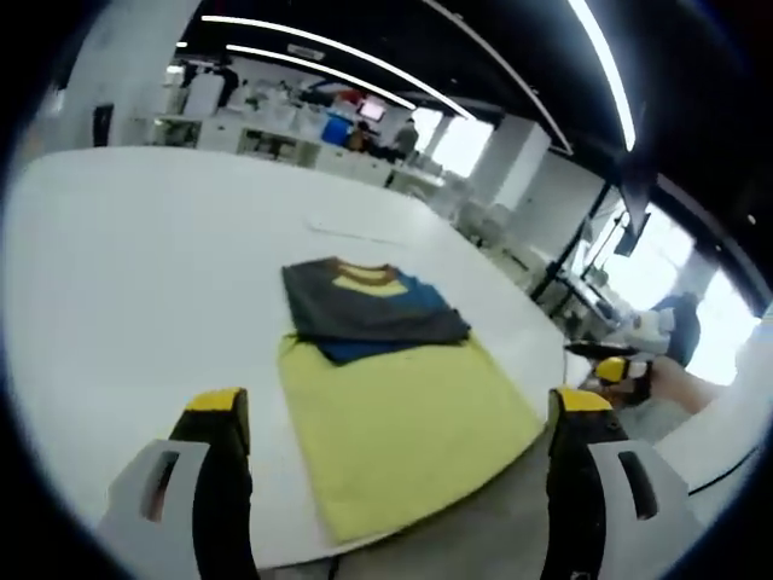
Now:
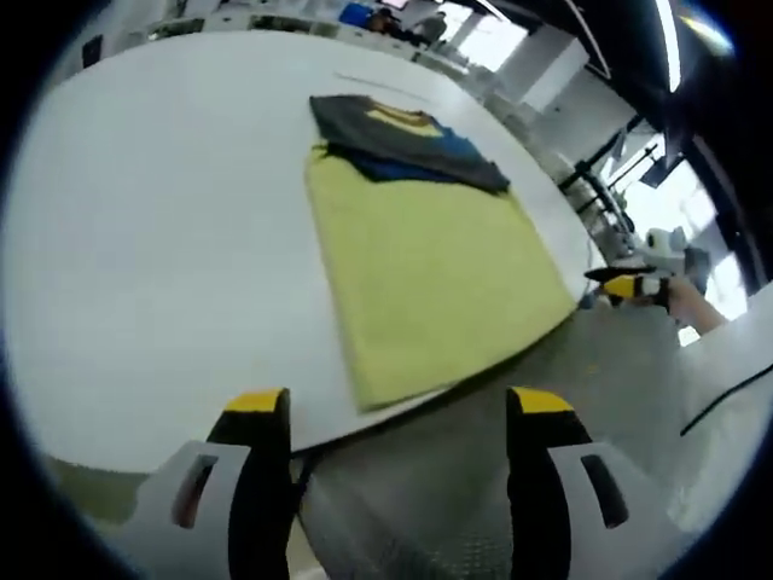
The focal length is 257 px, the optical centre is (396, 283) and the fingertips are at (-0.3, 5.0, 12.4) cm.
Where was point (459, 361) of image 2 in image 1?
[417, 506]
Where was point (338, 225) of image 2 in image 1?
[308, 414]
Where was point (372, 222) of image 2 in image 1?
[336, 409]
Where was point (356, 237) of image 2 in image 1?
[323, 424]
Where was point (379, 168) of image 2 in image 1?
[342, 350]
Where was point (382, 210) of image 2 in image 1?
[347, 395]
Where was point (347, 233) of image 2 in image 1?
[315, 421]
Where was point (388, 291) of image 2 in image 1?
[352, 464]
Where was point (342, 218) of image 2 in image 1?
[311, 408]
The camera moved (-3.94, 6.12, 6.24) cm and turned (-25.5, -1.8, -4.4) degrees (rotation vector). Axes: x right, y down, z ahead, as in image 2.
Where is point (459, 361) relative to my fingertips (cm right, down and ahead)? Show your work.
Match in image 1: (417, 506)
Lens distortion: too large to triangulate
Estimated depth ≈ 19.0 cm
Right of the camera ≈ 4.9 cm
Down from the camera ≈ 6.1 cm
Offset = (right, down, depth) − fingertips = (4.9, 6.1, 19.0) − (-0.3, 5.0, 12.4) = (5.2, 1.1, 6.6) cm
Is that point where the fingertips would close? no
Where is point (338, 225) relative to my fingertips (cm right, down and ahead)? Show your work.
Match in image 1: (308, 414)
Lens distortion: too large to triangulate
Estimated depth ≈ 19.4 cm
Right of the camera ≈ -4.5 cm
Down from the camera ≈ -4.6 cm
Offset = (right, down, depth) − fingertips = (-4.5, -4.6, 19.4) − (-0.3, 5.0, 12.4) = (-4.2, -9.6, 7.0) cm
Is that point where the fingertips would close? no
